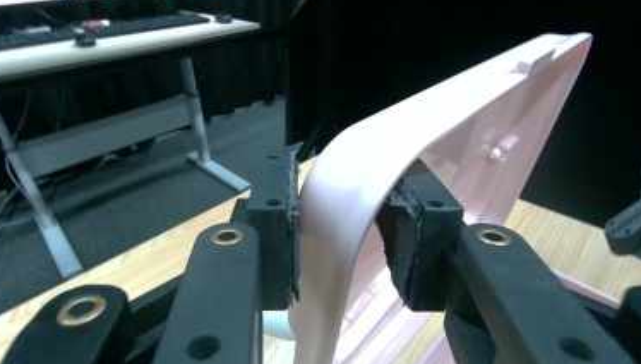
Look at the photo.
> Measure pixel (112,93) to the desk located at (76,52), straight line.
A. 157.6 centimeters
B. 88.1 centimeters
B.
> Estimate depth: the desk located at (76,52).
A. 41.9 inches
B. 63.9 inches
A.
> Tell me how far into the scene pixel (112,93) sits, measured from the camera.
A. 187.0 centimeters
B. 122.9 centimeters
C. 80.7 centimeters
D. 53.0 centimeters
A.
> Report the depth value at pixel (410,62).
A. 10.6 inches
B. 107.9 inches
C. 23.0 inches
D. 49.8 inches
D.
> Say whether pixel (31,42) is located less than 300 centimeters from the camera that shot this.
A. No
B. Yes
B.
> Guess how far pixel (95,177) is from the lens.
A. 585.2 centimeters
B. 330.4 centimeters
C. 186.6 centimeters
C.
